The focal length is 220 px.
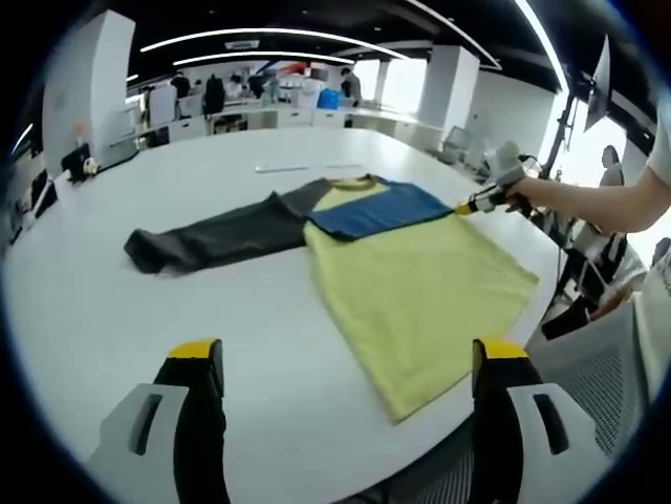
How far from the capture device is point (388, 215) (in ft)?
1.251

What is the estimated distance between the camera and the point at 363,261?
0.928ft

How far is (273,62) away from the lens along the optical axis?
4.338 meters

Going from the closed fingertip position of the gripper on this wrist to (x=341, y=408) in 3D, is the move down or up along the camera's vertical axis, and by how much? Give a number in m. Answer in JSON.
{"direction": "down", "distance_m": 0.078}

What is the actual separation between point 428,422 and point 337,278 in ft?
0.596

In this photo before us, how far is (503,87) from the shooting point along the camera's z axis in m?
2.866

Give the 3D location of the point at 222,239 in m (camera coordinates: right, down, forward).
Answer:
(-0.167, -0.011, 0.271)

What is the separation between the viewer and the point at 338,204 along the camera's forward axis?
0.385 meters

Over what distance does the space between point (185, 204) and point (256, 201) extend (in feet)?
0.483

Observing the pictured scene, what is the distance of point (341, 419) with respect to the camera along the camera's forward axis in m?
0.137

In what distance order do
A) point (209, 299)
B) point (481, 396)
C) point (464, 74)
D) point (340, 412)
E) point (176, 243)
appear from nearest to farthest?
1. point (481, 396)
2. point (340, 412)
3. point (209, 299)
4. point (176, 243)
5. point (464, 74)

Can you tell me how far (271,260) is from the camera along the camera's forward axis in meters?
0.263

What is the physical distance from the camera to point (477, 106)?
3576 mm

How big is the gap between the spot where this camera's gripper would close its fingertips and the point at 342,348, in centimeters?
7.7

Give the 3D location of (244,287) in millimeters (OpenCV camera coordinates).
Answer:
(-111, 43, 225)

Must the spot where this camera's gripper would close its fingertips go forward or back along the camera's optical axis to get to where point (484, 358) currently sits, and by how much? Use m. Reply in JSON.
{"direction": "back", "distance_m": 0.050}

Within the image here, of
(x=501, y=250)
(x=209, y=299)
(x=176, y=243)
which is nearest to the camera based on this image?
(x=209, y=299)

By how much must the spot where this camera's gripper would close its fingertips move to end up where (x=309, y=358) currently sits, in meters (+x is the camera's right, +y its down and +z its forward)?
(-0.029, 0.046, 0.052)

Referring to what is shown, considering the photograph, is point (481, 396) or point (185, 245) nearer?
point (481, 396)

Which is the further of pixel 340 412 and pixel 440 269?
pixel 440 269

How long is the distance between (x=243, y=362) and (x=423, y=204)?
1.383 ft

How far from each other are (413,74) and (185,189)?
601.8cm

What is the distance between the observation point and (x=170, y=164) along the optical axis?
49.9 cm

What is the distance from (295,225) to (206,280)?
0.494 ft

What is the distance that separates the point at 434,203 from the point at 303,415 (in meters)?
0.448

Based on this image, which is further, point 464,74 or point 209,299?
point 464,74

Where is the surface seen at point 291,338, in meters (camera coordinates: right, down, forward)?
(-0.049, 0.083, 0.189)
